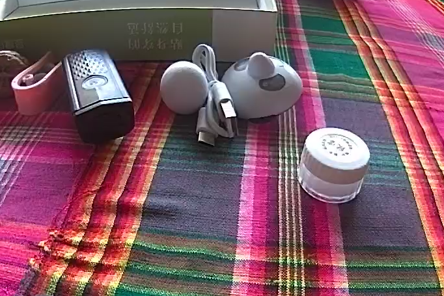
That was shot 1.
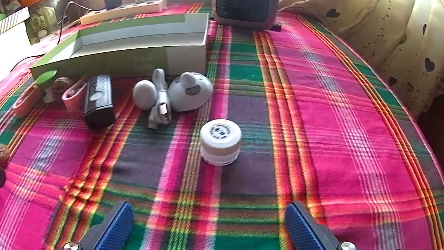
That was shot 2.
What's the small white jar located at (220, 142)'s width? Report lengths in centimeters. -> Around 2.6 cm.
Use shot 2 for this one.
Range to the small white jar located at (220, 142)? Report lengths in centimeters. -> Around 13.1 cm.
